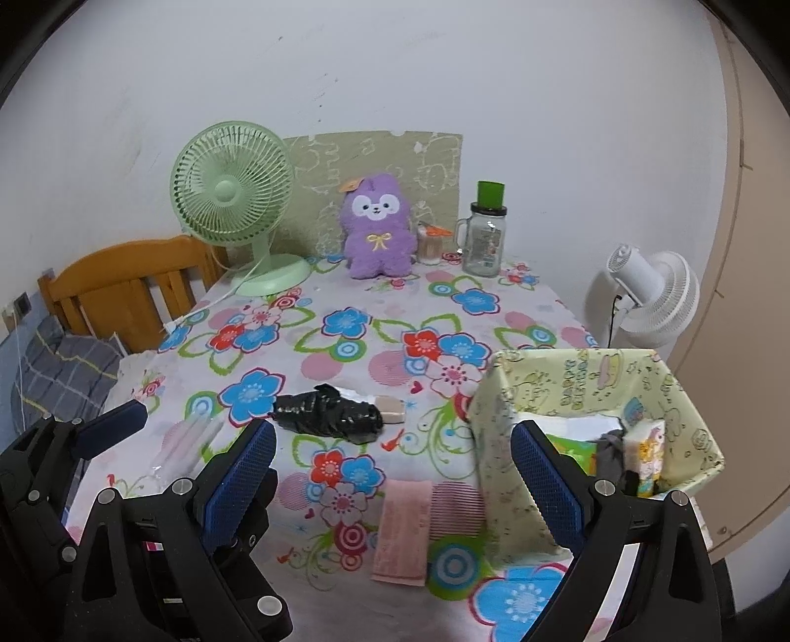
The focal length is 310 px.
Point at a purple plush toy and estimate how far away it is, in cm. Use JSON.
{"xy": [374, 213], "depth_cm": 54.4}
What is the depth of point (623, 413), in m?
0.264
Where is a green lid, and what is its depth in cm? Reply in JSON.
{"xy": [489, 192], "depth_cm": 49.7}
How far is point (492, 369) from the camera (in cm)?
23.0
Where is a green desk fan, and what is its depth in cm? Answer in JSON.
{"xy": [231, 179], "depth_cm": 36.8}
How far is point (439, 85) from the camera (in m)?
0.470
